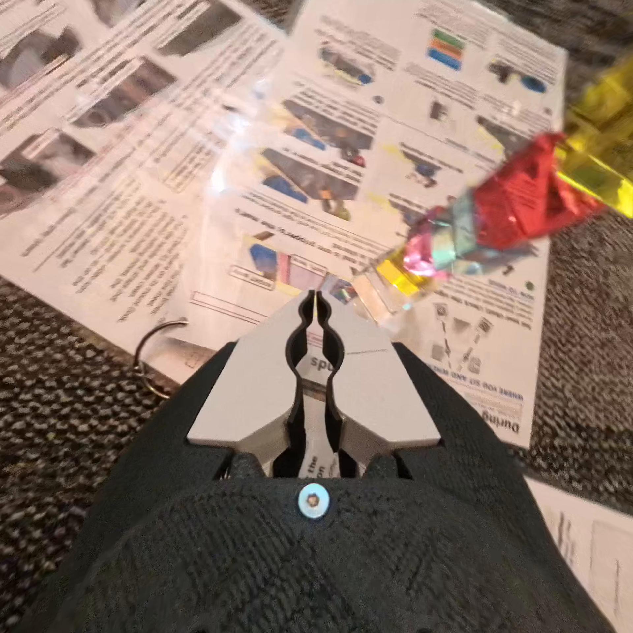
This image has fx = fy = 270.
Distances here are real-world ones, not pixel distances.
I'm wondering how far the point at x=327, y=254 is from the point at x=94, y=452. Reply in plain English. distance from the point at x=94, y=452 to the point at x=327, y=254 is roughly 19.1 centimeters
Okay, the point at x=125, y=425 versus the point at x=595, y=60: which one's closer to the camera? Reply in plain English. Between the point at x=125, y=425 and the point at x=595, y=60, the one closer to the camera is the point at x=125, y=425.
The point at x=327, y=254 or the point at x=128, y=427: which one is farther away from the camera? Reply in plain English. Of the two, the point at x=327, y=254 and the point at x=128, y=427, the farther is the point at x=327, y=254.
What distance is the point at x=94, y=452 from the camera at? Reply in plain English. Judging by eye, the point at x=94, y=452 is 15.2 centimeters from the camera.
How far is it from the point at x=128, y=427 over to the point at x=256, y=314? Reply in plain English. Taking depth into account, the point at x=128, y=427 and the point at x=256, y=314 are 10.0 centimeters apart.
